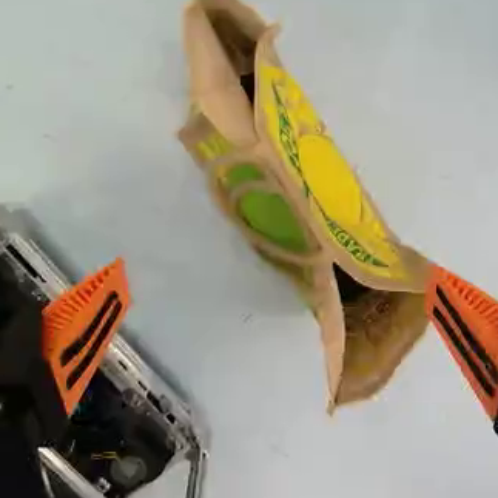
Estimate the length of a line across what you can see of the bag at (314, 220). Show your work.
Physical size ~ 44.6 cm
Edges: (193, 2), (395, 366)
Size in pixels = sqrt((395 - 193)**2 + (366 - 2)**2) = 416 px
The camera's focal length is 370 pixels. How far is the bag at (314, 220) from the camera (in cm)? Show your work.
Depth = focal length * physical size / size in pixels = 370 * 44.6 / 416 = 39.7 cm
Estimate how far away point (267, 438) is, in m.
0.764
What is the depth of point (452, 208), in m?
0.741
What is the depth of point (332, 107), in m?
0.691
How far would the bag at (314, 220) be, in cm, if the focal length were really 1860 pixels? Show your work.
Depth = focal length * physical size / size in pixels = 1860 * 44.6 / 416 = 199.4 cm
